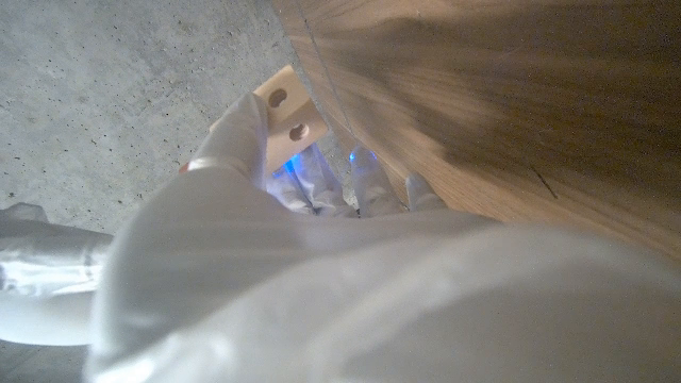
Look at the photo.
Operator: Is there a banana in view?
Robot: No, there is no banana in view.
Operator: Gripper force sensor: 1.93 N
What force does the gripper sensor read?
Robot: The gripper force sensor reads 1.93 N.
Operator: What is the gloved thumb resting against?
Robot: A pale piece with two holes.
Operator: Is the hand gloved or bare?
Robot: The hand is covered by a whitish glove.
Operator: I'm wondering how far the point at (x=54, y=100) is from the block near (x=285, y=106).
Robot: My estimate is 668 millimeters.
